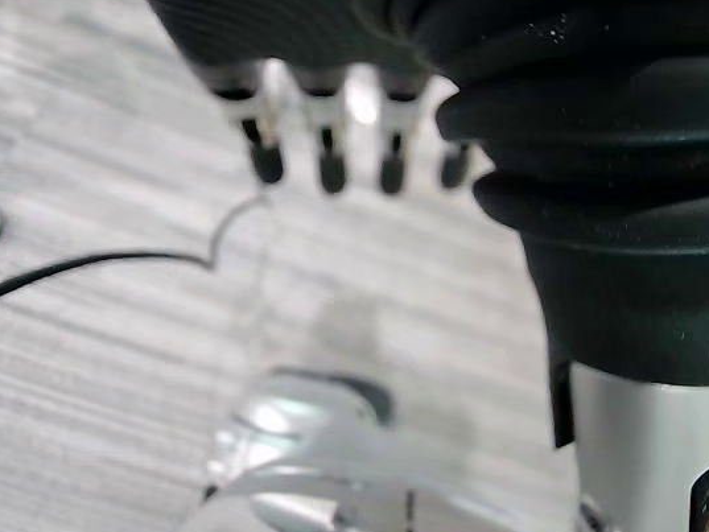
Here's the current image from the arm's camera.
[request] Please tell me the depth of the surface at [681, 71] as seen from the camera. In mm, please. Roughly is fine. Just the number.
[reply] 51
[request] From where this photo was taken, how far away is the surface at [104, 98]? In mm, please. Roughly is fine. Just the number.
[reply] 582
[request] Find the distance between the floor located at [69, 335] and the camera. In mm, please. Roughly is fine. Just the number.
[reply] 495
